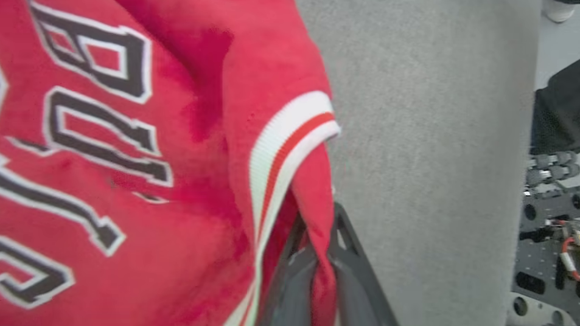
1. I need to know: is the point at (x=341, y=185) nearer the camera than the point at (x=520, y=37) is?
yep
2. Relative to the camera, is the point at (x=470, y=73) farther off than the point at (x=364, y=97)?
yep
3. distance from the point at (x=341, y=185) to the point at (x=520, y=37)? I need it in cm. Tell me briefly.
~24.5 centimeters
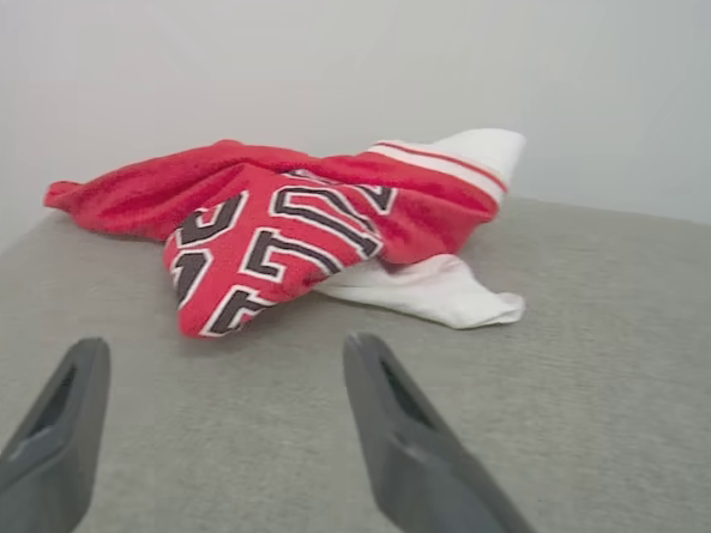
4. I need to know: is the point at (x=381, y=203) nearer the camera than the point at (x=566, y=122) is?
yep
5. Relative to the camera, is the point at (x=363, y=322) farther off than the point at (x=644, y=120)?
nope
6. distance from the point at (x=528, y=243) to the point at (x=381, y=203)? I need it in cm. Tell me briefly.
~14.2 centimeters
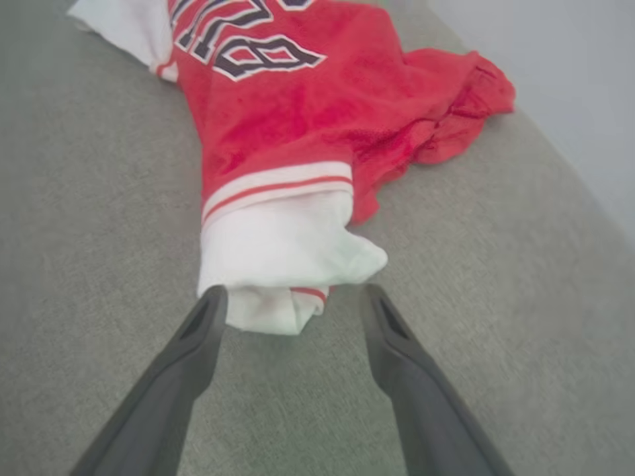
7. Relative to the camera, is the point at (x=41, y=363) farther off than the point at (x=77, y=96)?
nope
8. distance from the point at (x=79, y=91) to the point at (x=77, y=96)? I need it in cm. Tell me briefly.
~0.4 centimeters
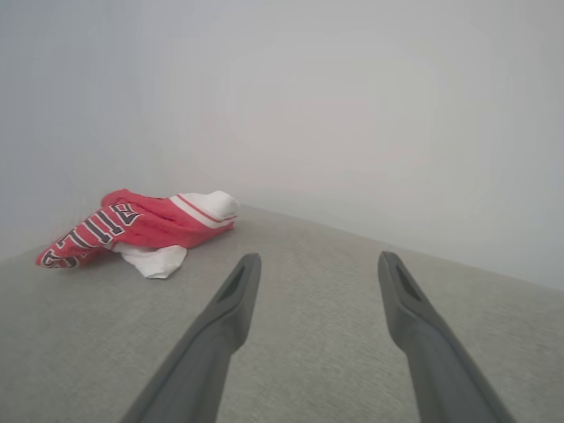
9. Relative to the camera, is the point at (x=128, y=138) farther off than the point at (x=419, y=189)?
yep
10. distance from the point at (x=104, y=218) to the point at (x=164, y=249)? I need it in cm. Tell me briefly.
~7.9 centimeters
